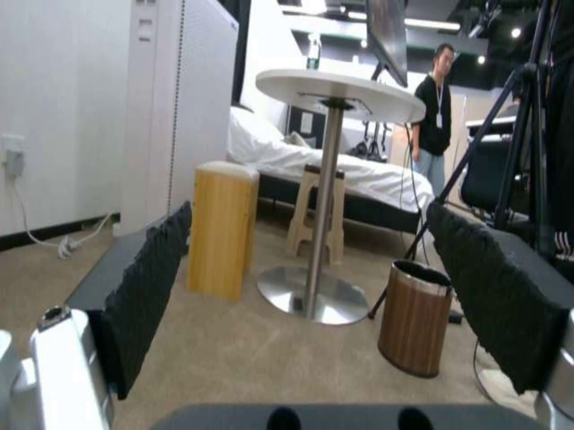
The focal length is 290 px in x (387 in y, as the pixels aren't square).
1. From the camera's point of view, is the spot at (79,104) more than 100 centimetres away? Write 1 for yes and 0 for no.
1
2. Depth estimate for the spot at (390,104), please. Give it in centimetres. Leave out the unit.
115.0
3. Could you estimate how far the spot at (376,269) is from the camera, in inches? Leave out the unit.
77.9
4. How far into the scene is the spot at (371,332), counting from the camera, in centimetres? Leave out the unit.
120.3
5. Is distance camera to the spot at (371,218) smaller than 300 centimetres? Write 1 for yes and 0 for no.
1
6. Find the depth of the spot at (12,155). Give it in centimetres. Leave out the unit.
121.6
